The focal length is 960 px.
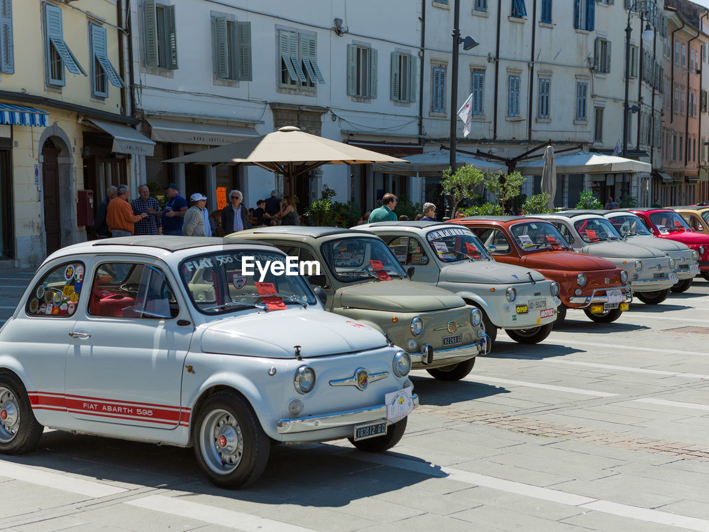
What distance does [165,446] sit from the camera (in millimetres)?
7973

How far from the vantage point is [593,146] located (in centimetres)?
4615

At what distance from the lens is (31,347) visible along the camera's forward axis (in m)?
7.47

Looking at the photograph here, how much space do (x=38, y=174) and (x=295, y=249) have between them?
44.2 feet

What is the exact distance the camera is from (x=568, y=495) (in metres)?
6.42

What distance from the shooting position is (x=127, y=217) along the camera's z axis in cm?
1684

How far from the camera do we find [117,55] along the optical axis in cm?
2530

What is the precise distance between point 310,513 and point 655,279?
501 inches

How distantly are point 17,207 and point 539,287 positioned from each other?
13455 millimetres

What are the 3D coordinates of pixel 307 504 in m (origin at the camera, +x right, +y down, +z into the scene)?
(-0.30, 1.53, 6.16)

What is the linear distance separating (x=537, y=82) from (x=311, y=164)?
89.8 feet

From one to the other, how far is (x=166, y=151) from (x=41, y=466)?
20.9 meters

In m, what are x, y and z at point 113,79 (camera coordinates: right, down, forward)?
(-6.12, -4.73, 24.25)

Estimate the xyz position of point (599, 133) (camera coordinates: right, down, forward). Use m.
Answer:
(11.91, -6.42, 46.78)

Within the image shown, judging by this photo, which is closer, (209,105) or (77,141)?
(77,141)

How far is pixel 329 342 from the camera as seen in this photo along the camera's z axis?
6.71m

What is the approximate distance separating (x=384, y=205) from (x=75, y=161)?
10.2 meters

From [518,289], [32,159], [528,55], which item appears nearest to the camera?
[518,289]

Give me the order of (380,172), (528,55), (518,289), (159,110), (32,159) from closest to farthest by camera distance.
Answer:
(518,289) → (32,159) → (159,110) → (380,172) → (528,55)

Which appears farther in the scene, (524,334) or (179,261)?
(524,334)

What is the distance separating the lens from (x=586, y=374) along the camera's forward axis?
1121 centimetres

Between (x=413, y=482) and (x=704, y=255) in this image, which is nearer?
(x=413, y=482)

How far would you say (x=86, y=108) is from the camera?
2320 cm
